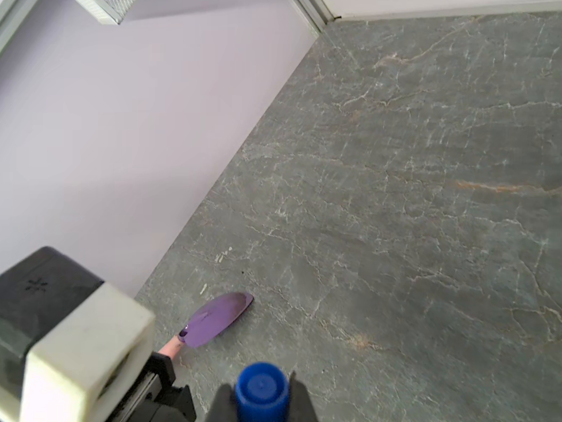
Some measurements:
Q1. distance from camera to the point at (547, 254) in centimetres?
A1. Roughly 28.3 cm

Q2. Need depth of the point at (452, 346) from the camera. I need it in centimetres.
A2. Roughly 29.4 cm

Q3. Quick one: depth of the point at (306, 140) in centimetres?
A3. Roughly 54.3 cm

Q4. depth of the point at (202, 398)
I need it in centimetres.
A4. Roughly 43.9 cm

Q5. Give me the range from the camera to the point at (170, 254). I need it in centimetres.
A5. Roughly 65.1 cm

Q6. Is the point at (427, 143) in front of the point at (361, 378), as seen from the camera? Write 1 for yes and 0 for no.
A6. 0

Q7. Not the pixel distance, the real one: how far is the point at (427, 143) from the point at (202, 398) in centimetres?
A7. Roughly 38.0 cm

